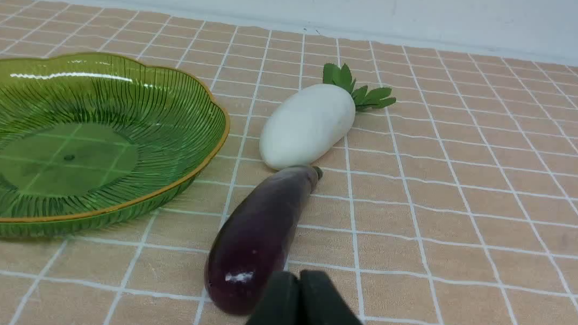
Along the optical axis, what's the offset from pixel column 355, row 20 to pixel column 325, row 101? Depth difference is -31.8 centimeters.
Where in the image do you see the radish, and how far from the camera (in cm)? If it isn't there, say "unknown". column 308, row 125, 40.8 centimeters
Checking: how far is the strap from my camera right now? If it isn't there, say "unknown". unknown
